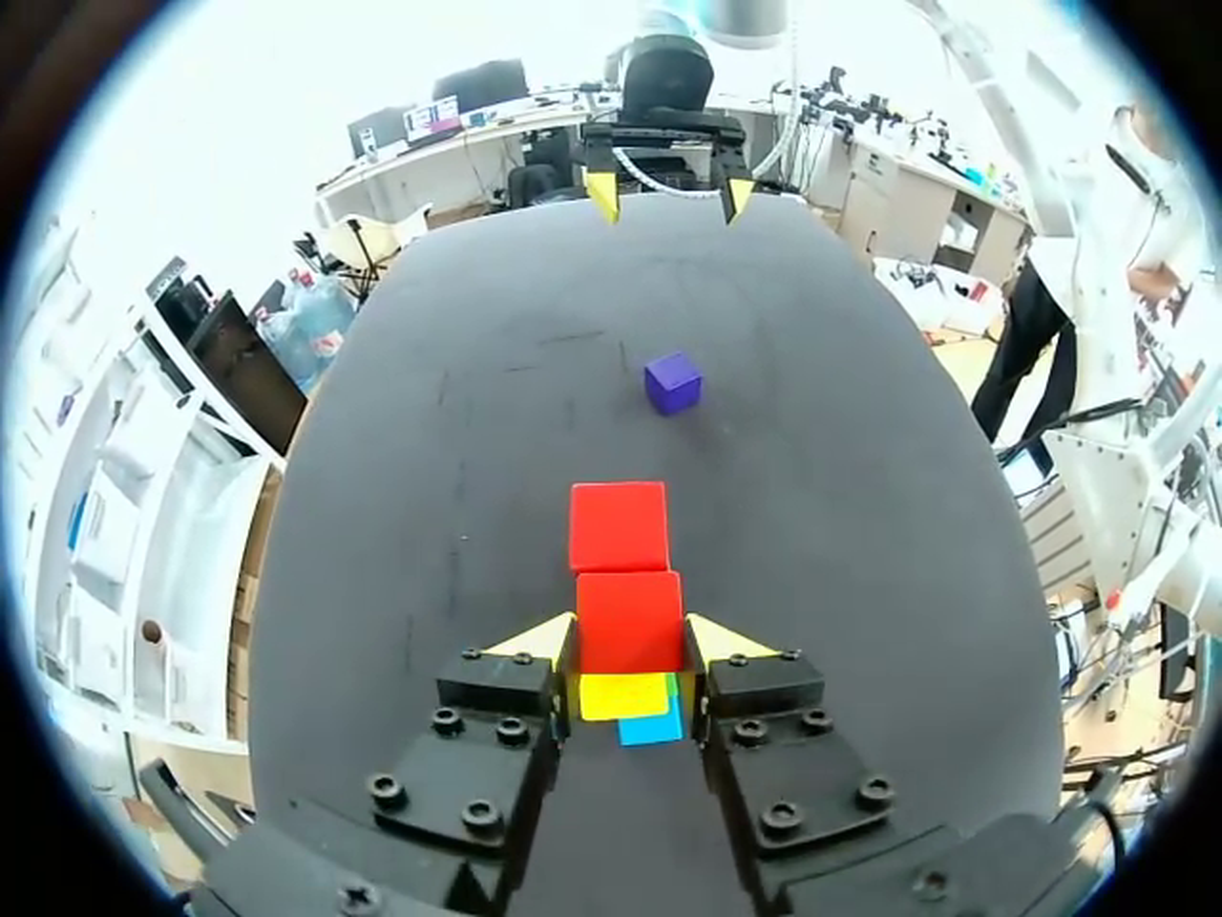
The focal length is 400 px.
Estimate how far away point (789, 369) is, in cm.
32.4
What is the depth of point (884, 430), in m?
0.286
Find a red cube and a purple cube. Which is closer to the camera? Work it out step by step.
Red cube: pixel (631, 612), depth ≈ 10.8 cm
Purple cube: pixel (673, 377), depth ≈ 28.3 cm
Compare the depths: 10.8 < 28.3
Closer to the camera: red cube
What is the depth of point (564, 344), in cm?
35.3
